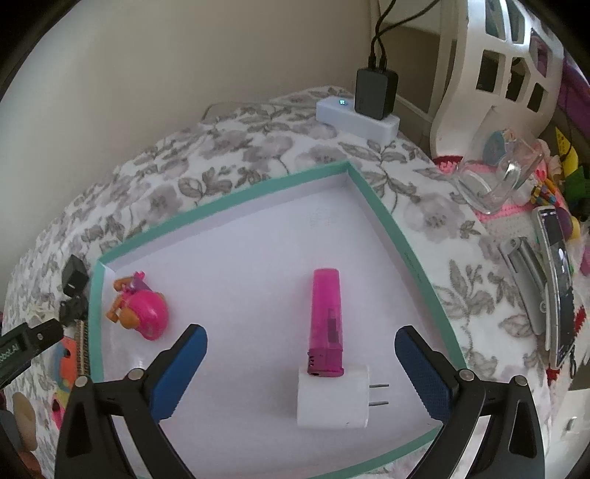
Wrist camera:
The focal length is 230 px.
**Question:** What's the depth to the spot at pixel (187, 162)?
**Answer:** 28.2cm

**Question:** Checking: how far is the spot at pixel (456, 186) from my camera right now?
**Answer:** 21.6cm

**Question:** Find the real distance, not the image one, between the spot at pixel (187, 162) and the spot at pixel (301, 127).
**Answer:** 17.5cm

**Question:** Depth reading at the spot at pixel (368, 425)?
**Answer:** 12.3cm

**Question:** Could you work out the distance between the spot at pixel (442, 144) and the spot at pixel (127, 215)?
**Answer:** 45.0cm

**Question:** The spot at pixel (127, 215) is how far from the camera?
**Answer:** 24.7cm

